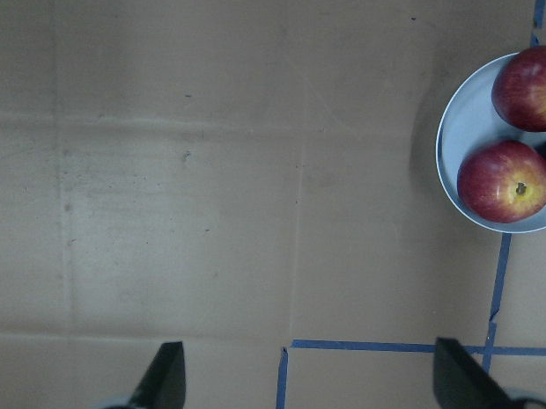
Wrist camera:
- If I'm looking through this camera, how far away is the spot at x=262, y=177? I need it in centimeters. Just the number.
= 43.0
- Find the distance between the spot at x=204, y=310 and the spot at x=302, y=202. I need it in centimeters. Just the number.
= 16.3
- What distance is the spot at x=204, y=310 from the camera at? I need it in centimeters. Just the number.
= 45.7
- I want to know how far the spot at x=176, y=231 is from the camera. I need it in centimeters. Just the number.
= 44.0
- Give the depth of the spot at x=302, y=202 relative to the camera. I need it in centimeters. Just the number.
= 43.5
